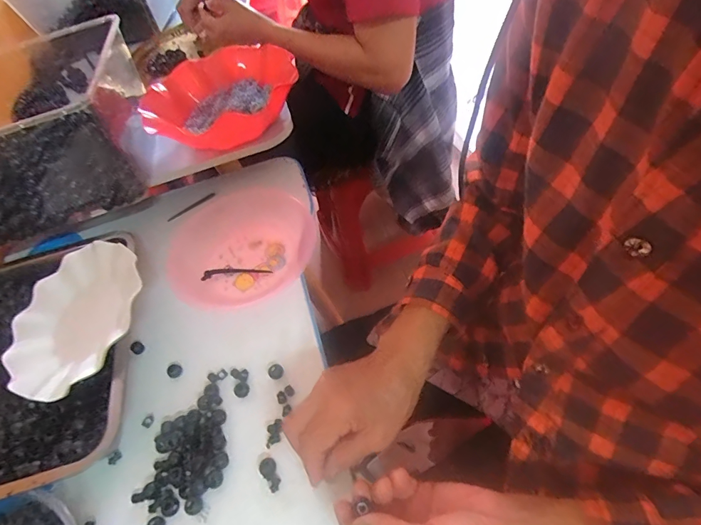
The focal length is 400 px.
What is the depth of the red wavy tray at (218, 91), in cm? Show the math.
Edge pixels: (143, 127), (298, 75)
True span: about 25.0 cm
Span in pixels = sqrt((298 - 143)^2 + (127 - 75)^2) = 163 px
Distance = focal length * true span / span in pixels = 400 * 25.0 / 163 = 61.3 cm
